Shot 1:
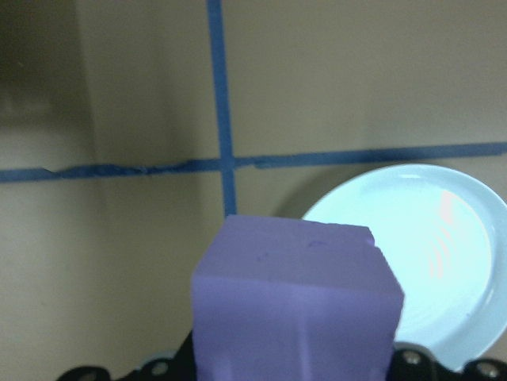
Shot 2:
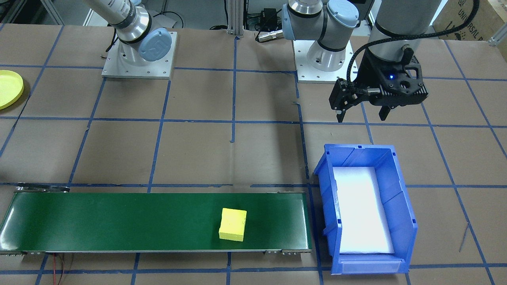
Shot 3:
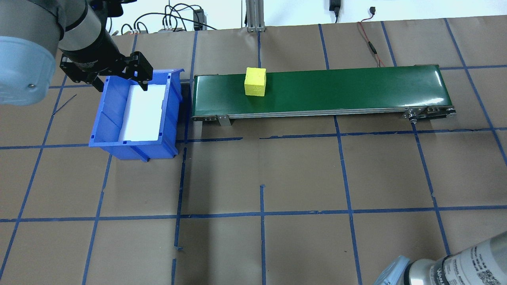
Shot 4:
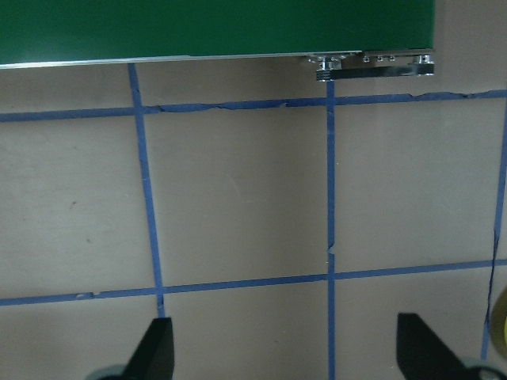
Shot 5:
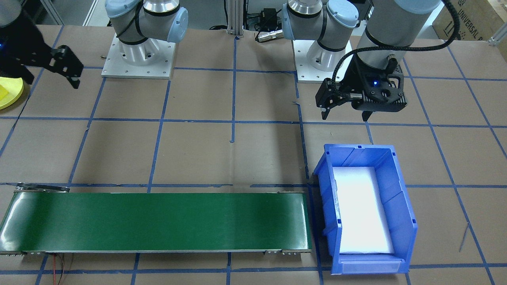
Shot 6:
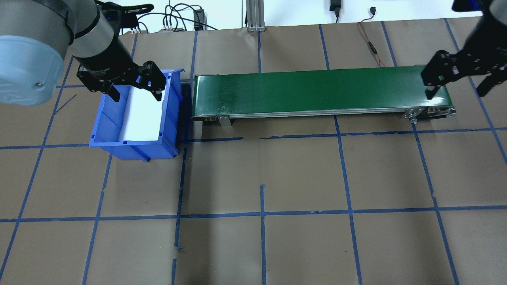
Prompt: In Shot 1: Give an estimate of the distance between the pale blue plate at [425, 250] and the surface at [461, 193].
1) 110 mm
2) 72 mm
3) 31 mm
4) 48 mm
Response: 4) 48 mm

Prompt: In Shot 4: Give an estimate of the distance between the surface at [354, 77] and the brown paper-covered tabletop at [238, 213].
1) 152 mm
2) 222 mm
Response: 2) 222 mm

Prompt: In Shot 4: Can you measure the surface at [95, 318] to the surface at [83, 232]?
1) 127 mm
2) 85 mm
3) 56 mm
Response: 1) 127 mm

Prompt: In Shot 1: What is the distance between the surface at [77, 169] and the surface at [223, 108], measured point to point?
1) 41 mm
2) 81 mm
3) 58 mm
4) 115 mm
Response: 4) 115 mm

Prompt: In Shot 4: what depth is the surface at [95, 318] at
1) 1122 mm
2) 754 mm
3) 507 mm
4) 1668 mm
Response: 3) 507 mm

